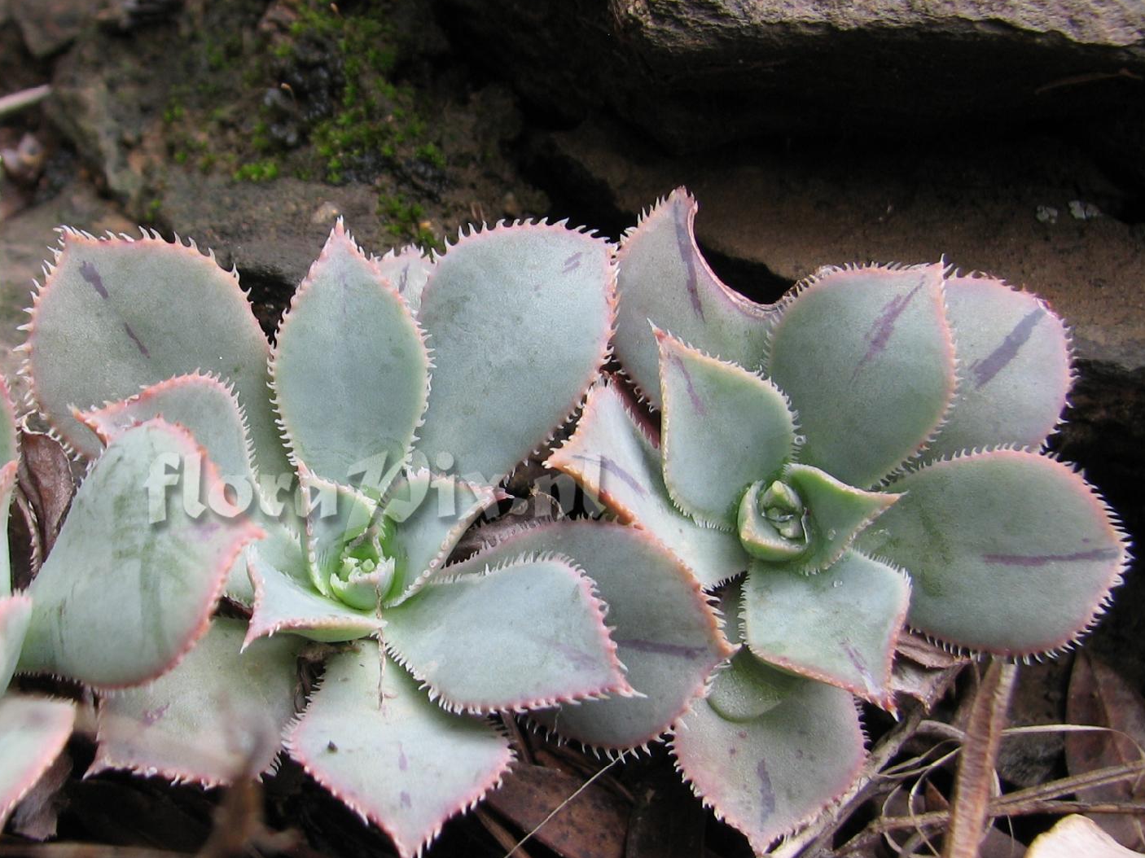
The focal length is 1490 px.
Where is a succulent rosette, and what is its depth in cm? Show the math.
Position in the image: (375, 511)
Opposite edges: (131, 238), (610, 746)
Apparent span = sqrt((610 - 131)^2 + (746 - 238)^2) = 698 px
Physical span ≈ 7.9 cm
Depth = focal length * physical span / apparent span = 1490 * 7.9 / 698 = 16.9 cm
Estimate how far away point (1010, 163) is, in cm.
19.5
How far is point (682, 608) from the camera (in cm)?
15.7
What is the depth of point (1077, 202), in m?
0.193
